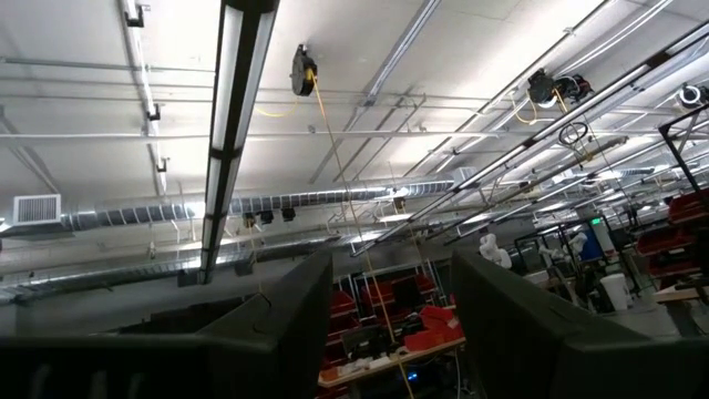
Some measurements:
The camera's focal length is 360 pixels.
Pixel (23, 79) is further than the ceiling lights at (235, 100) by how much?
43cm
